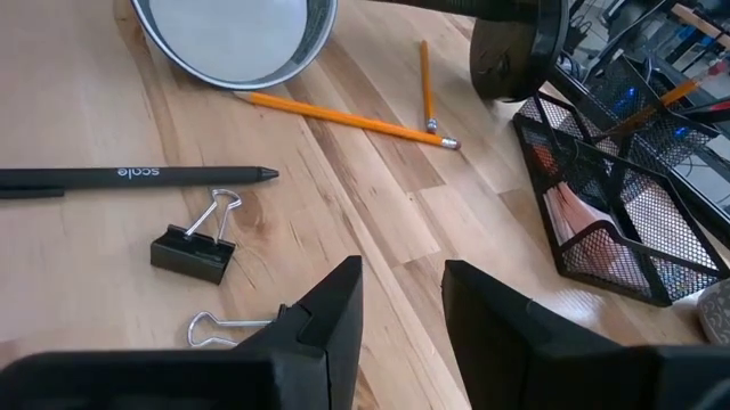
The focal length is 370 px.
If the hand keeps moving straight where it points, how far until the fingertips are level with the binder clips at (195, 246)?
about 5.9 cm

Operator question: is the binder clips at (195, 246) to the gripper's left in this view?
yes

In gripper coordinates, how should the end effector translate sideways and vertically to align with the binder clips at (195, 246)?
9.3 cm to the left and 2.3 cm down

